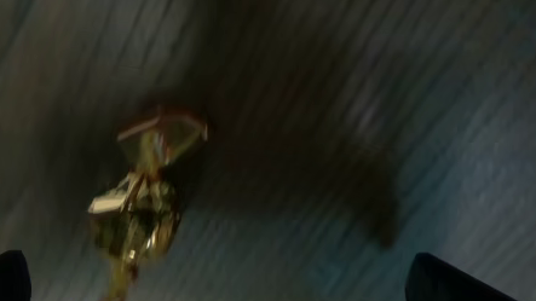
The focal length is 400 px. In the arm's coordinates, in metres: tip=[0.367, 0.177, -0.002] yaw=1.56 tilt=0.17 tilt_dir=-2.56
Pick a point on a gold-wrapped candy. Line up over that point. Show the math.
Gold-wrapped candy: pixel (138, 214)
Spot straight below the gripper: (229, 223)
Offset right in the image ≈ -0.022 m
Offset up in the image ≈ 0.009 m
Image right, in the arm's axes = (cos(yaw), sin(yaw)) = (cos(1.56), sin(1.56)) = (0.011, 1.000)
Image up, in the arm's axes = (-sin(yaw), cos(yaw)) = (-1.000, 0.011)
Move = offset right × image right + offset up × image up = -0.022 × (0.011, 1.000) + 0.009 × (-1.000, 0.011) = (-0.009, -0.022) m
Goal = tip + move = (0.367, 0.177) + (-0.009, -0.022) = (0.358, 0.155) m
Length of the move = √((-0.009)² + (-0.022)²) = 0.024 m
Lined up already (within 0.02 m)? 0.024 ≥ 0.02, so no
